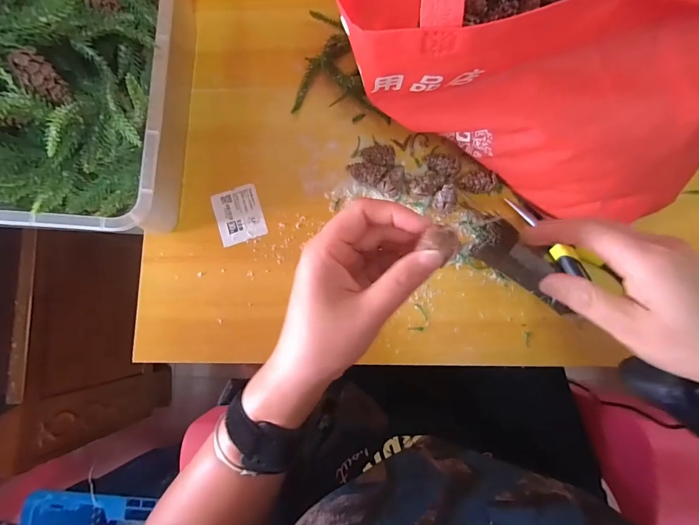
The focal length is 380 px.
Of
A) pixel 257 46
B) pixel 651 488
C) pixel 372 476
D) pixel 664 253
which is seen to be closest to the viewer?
pixel 664 253

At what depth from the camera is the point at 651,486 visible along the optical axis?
1.145ft

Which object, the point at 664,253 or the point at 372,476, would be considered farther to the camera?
the point at 372,476

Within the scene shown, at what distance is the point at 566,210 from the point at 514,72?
5.71 inches

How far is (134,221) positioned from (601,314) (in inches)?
11.94

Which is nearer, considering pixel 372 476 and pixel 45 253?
pixel 372 476

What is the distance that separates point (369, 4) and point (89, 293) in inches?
25.59

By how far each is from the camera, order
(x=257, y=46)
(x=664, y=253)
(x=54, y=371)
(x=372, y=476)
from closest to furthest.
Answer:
(x=664, y=253)
(x=372, y=476)
(x=257, y=46)
(x=54, y=371)

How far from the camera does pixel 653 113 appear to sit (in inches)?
11.19

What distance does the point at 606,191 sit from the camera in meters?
0.33

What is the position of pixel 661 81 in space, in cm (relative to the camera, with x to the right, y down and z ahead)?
(23.5, -13.6, 28.2)

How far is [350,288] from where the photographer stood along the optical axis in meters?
0.21

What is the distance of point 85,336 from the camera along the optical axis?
24.67 inches

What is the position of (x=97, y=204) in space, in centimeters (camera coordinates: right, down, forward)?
(-19.8, -4.5, 29.5)

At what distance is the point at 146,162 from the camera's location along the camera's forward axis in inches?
10.48

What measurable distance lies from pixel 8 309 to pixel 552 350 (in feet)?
2.19

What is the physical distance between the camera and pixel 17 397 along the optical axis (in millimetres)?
490

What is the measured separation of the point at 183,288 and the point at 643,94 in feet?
1.43

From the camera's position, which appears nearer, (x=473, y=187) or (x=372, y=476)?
(x=372, y=476)

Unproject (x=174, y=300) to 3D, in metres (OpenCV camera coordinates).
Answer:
(-0.180, 0.039, 0.385)

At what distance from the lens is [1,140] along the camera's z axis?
0.26 meters

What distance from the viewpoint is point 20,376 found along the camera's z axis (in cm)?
49.7

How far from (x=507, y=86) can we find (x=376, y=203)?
6.48 inches
